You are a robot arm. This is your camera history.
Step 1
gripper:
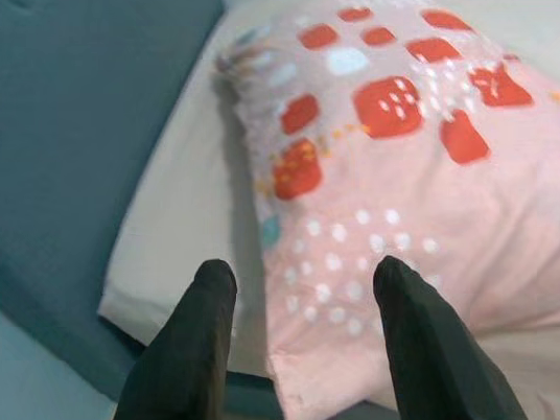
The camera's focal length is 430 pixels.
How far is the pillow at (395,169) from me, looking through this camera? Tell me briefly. Approximately 37.4 cm.
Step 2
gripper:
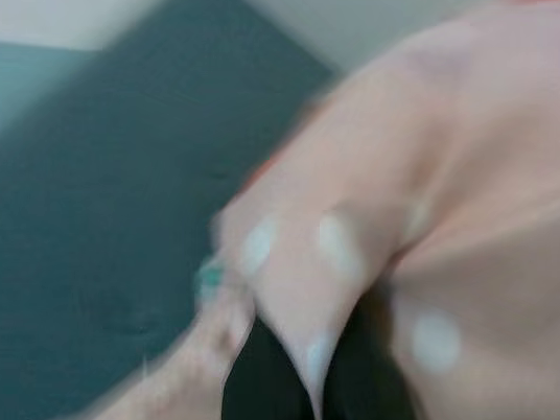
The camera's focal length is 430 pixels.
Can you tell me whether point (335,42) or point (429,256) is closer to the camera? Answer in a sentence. Point (429,256) is nearer the lens.
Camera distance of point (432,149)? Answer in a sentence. It's 9.0 cm away.
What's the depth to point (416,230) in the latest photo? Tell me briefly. Looks like 8.5 cm.
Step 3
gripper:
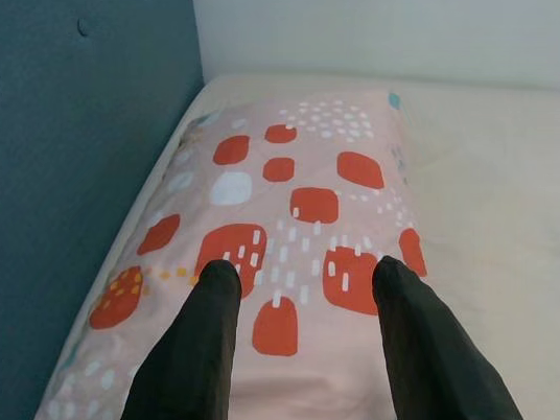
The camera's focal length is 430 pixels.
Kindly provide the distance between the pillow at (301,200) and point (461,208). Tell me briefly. Somewhere around 32.7 cm.
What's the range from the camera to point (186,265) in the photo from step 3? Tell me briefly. Estimated at 38.6 cm.
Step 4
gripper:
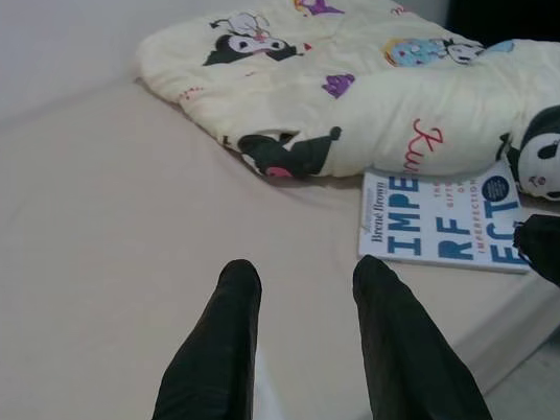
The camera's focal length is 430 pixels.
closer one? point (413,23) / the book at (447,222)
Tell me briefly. Should be the book at (447,222).
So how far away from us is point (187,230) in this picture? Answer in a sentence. Point (187,230) sits about 60.5 cm away.
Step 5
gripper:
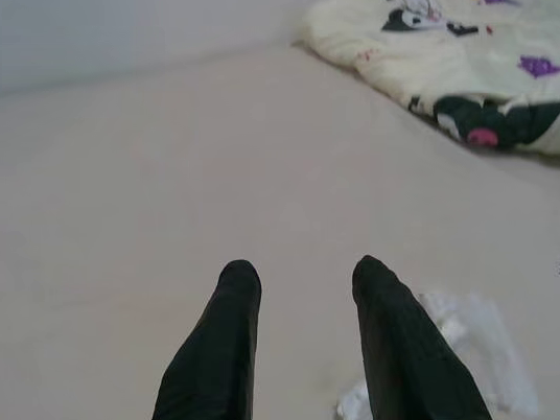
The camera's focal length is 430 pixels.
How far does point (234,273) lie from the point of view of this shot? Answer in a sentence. It's roughly 9.8 cm from the lens.
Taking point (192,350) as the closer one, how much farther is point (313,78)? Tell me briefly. 72.9 cm more distance.
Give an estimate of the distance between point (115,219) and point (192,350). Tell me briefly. Approximately 48.8 cm.
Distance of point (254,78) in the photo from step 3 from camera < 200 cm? yep
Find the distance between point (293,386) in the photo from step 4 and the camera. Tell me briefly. Somewhere near 43.3 cm.
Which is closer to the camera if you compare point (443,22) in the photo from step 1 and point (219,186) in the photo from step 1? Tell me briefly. Looks like point (443,22) in the photo from step 1.
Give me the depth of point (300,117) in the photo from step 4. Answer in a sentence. It's roughly 66.6 cm from the lens.
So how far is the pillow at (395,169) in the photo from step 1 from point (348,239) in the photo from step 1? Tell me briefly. Around 7.7 cm, point to point.
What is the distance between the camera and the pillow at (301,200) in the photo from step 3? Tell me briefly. Roughly 44.4 cm.
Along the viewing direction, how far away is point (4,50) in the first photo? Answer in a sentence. It's 41.3 cm away.
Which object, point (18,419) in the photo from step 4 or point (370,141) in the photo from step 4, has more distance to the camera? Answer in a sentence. Point (370,141) in the photo from step 4, it's more distant.
